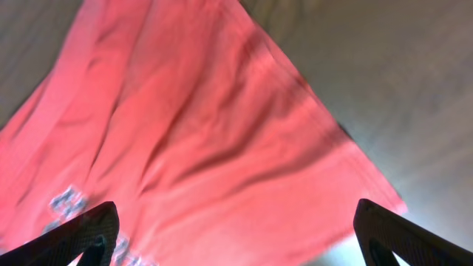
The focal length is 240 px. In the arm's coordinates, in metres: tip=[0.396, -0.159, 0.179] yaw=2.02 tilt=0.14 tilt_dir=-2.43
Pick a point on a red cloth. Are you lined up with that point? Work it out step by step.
Red cloth: pixel (173, 124)
Spot straight below the gripper: (241, 114)
Error right in the image ≈ -0.082 m
Error up in the image ≈ -0.013 m
Image right, in the arm's axes = (cos(yaw), sin(yaw)) = (cos(2.02), sin(2.02)) = (-0.434, 0.901)
Image up, in the arm's axes = (-sin(yaw), cos(yaw)) = (-0.901, -0.434)
Move = error right · image right + error up · image up = -0.082 · (-0.434, 0.901) + (-0.013) · (-0.901, -0.434) = (0.047, -0.068) m
Goal = tip + move = (0.396, -0.159) + (0.047, -0.068) = (0.443, -0.227) m
Distance to move = √(0.047² + (-0.068)²) = 0.083 m
Lined up (within 0.02 m)? 0.083 ≥ 0.02, so no
